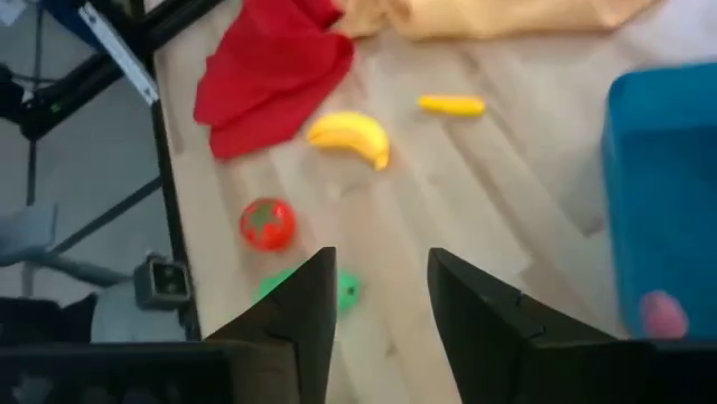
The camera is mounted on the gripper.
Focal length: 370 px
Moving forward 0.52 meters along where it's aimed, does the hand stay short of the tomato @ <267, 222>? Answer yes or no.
no
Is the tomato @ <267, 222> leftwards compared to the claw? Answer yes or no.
yes
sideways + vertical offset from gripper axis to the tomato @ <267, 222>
left by 0.095 meters, down by 0.086 meters
